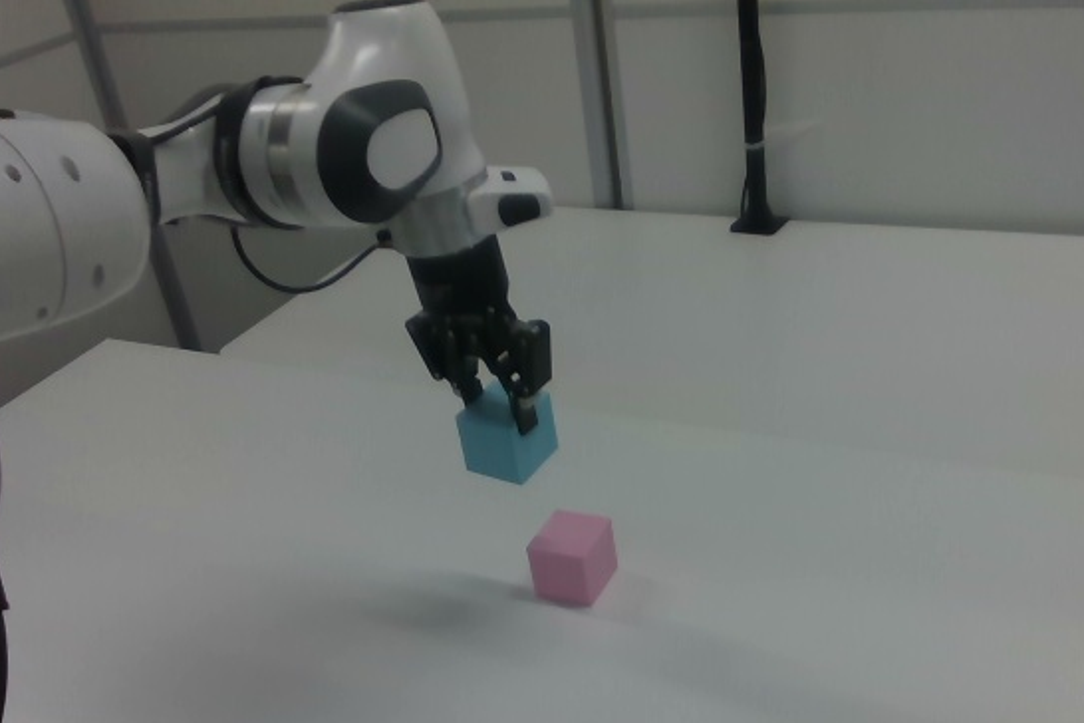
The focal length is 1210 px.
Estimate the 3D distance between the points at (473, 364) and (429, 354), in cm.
3.8
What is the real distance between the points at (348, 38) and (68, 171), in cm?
27.3
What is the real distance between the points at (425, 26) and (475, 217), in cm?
13.9
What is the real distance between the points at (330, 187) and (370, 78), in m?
0.084
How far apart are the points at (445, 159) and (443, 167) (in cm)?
0.6
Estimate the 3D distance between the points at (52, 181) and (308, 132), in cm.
21.5
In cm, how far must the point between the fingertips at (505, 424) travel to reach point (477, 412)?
2.8
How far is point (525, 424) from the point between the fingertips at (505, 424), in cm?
3.3
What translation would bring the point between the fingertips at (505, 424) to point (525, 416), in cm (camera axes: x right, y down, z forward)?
1.9, -0.5, -3.3
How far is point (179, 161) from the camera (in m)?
0.822
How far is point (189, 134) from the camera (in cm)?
83.3
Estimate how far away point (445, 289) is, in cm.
94.1
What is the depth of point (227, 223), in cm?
89.7
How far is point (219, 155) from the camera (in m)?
0.836
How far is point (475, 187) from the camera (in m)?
0.909
